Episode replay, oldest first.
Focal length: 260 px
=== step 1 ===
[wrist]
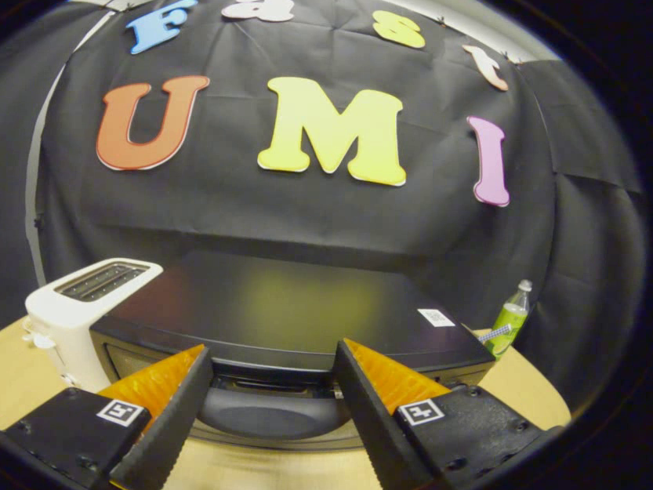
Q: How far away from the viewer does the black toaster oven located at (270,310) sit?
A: About 19.3 centimeters.
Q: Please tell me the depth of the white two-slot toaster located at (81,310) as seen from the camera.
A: About 15.3 centimeters.
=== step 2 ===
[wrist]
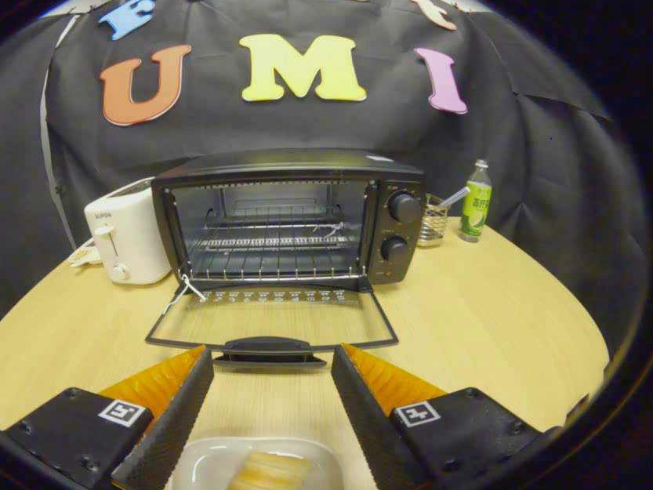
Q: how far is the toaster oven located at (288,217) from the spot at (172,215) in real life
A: About 24.2 centimeters.
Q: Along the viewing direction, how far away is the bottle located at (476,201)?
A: About 48.3 centimeters.
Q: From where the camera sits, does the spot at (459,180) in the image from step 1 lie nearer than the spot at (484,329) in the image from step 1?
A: Yes.
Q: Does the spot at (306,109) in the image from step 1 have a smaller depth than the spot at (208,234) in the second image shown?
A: No.
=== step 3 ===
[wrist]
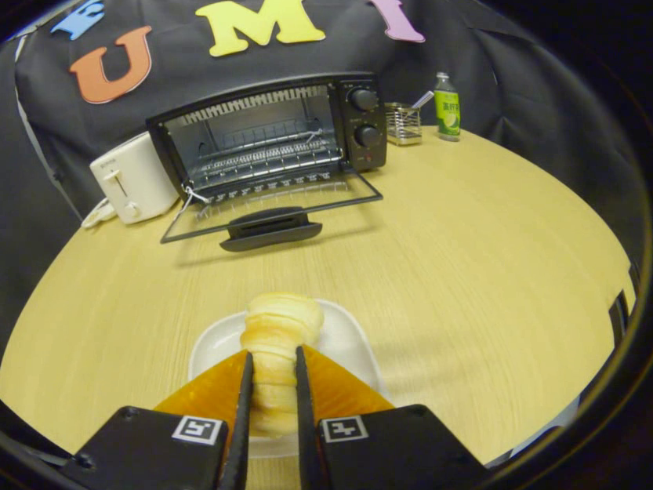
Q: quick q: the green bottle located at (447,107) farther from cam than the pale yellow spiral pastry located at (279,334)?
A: Yes.
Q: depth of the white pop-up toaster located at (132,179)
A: About 31.0 centimeters.
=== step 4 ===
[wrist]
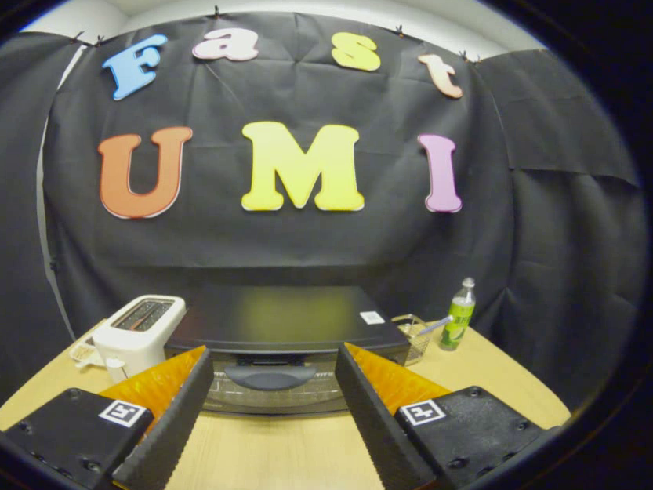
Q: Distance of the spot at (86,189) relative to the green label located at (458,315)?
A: About 108.4 centimeters.
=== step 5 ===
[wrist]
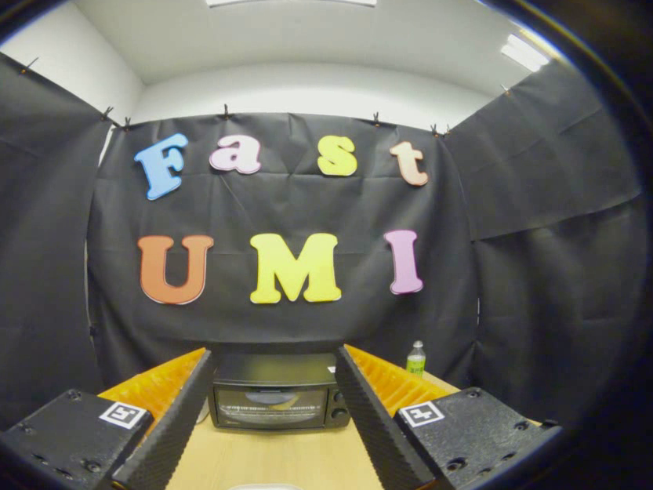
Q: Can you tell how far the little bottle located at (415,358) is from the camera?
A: About 68.1 centimeters.
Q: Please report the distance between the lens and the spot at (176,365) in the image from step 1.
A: About 9.8 centimeters.
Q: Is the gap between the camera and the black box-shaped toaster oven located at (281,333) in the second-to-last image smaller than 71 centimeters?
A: Yes.
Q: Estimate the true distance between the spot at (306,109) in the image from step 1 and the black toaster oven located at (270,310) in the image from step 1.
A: About 54.0 centimeters.
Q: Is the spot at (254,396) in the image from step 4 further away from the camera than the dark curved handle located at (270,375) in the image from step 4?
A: Yes.
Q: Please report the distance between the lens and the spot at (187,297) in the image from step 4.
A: About 59.8 centimeters.
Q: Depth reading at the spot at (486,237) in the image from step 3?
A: About 25.2 centimeters.
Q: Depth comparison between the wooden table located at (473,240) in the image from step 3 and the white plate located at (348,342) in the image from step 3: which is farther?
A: The wooden table.
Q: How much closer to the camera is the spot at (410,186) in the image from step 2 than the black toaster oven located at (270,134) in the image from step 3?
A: 20.3 centimeters.
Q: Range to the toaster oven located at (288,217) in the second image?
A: About 48.1 centimeters.
